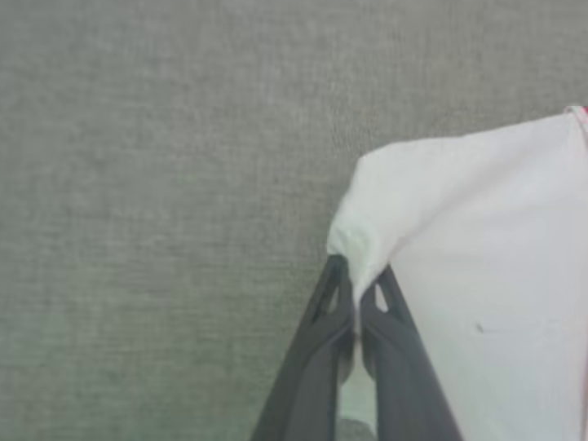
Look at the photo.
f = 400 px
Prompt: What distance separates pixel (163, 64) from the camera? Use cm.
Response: 15.0

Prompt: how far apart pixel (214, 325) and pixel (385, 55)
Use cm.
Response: 11.6

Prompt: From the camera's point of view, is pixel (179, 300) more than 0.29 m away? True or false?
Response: false

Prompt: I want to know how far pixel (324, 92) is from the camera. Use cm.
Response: 14.7

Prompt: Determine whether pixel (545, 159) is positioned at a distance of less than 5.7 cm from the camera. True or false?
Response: false

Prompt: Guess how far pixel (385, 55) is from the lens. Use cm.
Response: 15.1

